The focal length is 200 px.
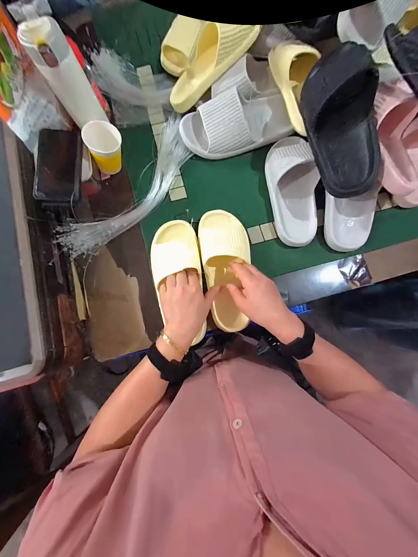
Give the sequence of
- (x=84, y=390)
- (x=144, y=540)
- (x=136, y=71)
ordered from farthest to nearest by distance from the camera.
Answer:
(x=84, y=390)
(x=136, y=71)
(x=144, y=540)

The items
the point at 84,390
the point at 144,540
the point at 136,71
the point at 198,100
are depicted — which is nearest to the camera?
the point at 144,540

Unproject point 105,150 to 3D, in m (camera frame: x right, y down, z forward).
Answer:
(-0.218, -0.270, 0.426)

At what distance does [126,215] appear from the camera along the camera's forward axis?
45.2 centimetres

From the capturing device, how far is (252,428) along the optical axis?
233 millimetres

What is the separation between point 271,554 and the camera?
0.482 ft

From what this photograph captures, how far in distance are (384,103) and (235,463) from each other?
582 millimetres

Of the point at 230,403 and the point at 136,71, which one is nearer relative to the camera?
the point at 230,403

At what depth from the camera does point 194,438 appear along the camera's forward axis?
240 millimetres

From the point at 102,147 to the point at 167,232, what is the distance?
0.716 ft

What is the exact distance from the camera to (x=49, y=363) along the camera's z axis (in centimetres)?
34.2

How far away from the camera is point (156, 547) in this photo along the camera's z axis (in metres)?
0.162

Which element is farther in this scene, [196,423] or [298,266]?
[298,266]

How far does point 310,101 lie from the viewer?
14.99 inches

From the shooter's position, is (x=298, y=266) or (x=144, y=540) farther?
(x=298, y=266)

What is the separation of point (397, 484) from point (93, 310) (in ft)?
1.639

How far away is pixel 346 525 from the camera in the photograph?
0.157 metres

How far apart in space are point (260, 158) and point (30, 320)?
57.0 cm

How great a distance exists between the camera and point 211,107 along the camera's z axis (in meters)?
0.437

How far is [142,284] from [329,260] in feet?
1.366

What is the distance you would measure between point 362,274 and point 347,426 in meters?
0.322

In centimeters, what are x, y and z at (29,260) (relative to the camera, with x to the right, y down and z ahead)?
(-31.4, -3.2, 35.5)

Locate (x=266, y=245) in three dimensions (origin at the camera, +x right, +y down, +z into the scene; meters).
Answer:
(0.130, -0.074, 0.457)
